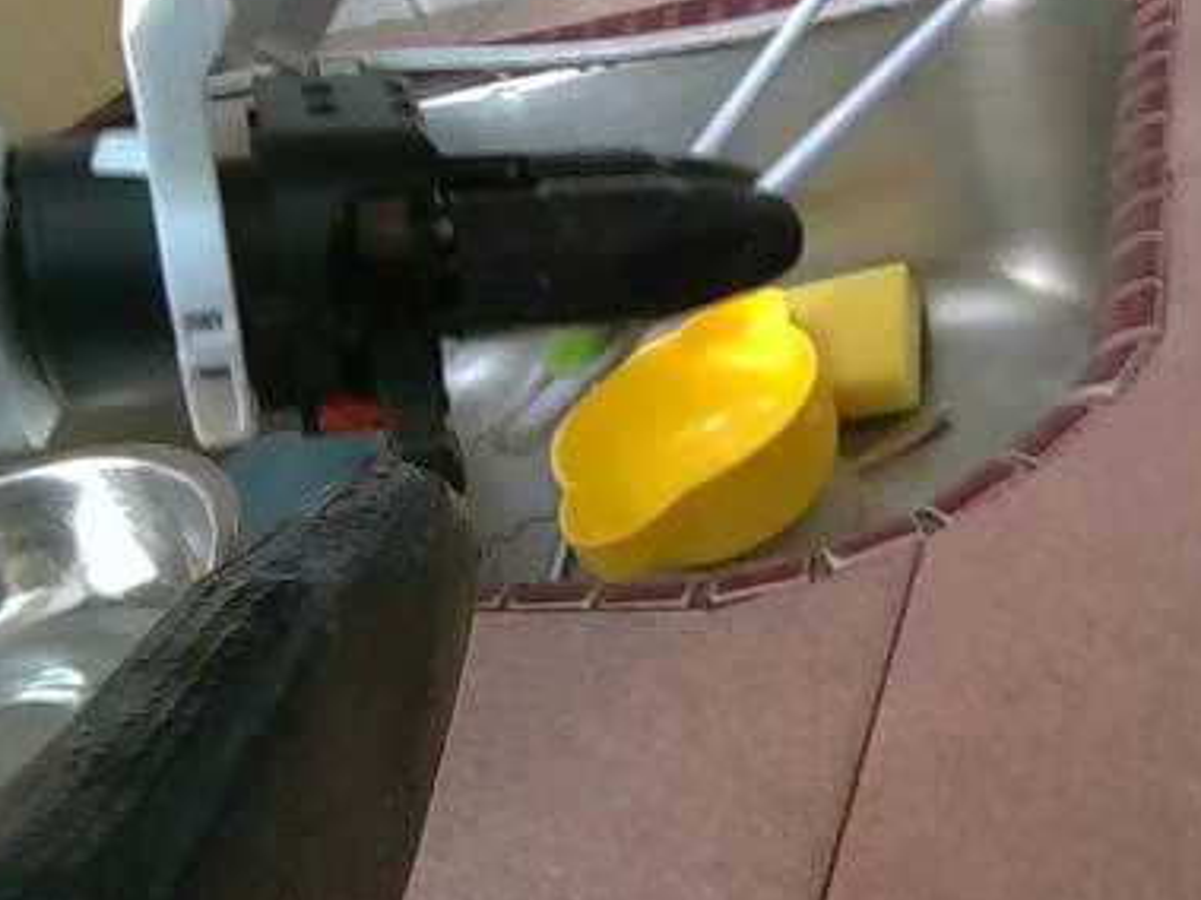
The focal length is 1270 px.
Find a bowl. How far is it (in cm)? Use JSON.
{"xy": [701, 448], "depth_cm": 48.2}
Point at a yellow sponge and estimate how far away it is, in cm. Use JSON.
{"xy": [863, 321], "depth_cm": 53.3}
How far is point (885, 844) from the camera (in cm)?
17.7
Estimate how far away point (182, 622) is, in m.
0.073
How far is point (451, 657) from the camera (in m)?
0.096
